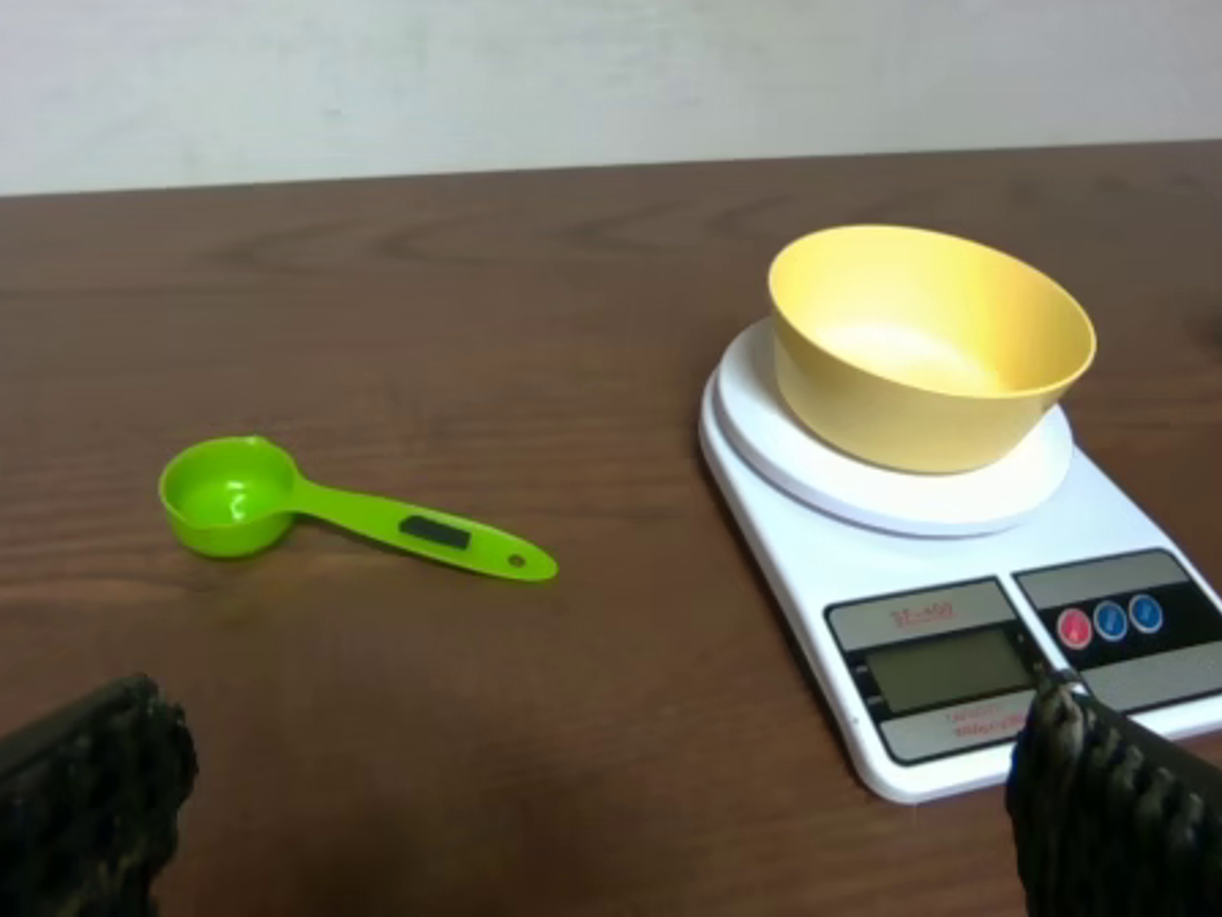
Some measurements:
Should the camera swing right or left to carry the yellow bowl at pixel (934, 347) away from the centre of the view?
left

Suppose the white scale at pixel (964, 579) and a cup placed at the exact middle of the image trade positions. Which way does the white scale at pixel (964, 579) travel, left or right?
left

